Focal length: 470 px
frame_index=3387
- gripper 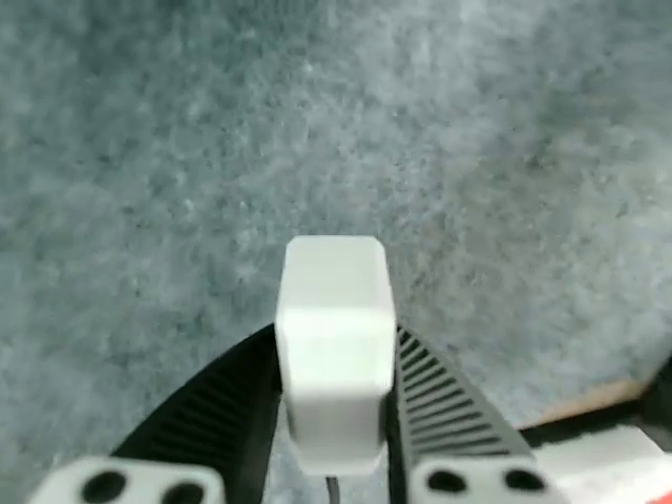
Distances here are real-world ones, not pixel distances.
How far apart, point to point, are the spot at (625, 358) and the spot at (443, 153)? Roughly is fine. The distance separating the spot at (625, 358) and the spot at (443, 153) is roughly 0.11 meters.
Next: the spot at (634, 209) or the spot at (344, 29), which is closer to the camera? Of the two, the spot at (634, 209) and the spot at (344, 29), the one nearest the camera is the spot at (344, 29).
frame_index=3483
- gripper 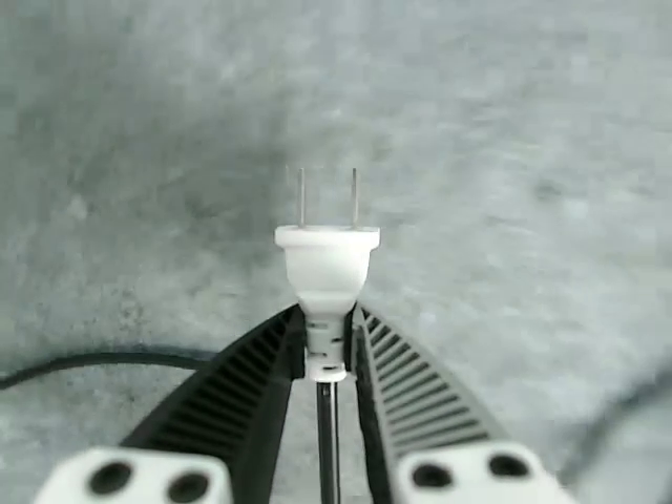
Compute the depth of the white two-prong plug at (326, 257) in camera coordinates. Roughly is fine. From the viewpoint of this photo, the white two-prong plug at (326, 257) is 0.11 meters away.
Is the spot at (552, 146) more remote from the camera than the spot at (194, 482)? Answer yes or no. Yes.
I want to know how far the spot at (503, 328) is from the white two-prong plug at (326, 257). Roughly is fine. The 3D distance between the spot at (503, 328) and the white two-prong plug at (326, 257) comes to 0.07 meters.
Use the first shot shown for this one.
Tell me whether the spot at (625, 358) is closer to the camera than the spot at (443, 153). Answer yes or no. No.
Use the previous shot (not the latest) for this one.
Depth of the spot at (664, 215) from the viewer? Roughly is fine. The camera is separated from the spot at (664, 215) by 0.14 meters.
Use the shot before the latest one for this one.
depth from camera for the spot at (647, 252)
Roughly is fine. Along the camera's viewing axis, the spot at (647, 252) is 0.14 meters out.
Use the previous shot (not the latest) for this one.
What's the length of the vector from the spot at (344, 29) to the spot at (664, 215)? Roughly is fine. Between the spot at (344, 29) and the spot at (664, 215), the distance is 0.11 meters.
